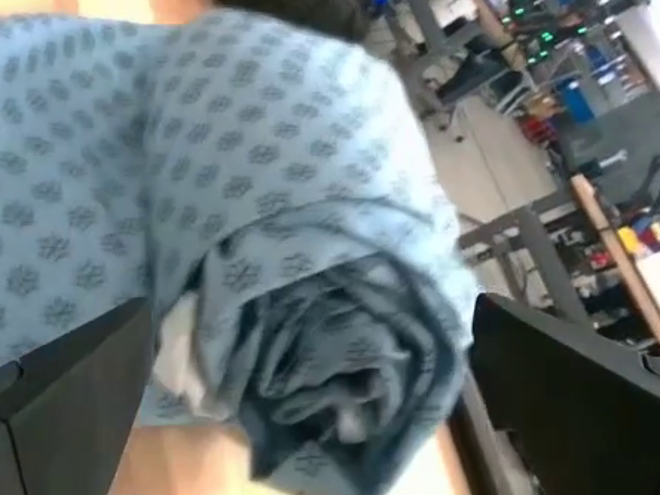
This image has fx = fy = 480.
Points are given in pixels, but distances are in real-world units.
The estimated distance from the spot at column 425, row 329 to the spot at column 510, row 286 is 125.0 in.
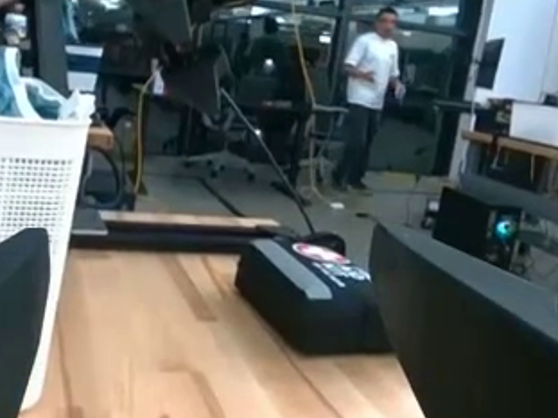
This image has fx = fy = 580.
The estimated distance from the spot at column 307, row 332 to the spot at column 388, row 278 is 18.9 in.
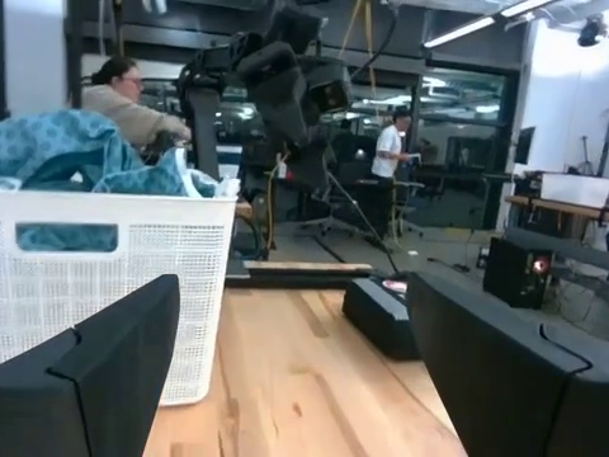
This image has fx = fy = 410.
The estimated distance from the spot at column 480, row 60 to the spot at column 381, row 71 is 49.8 in.
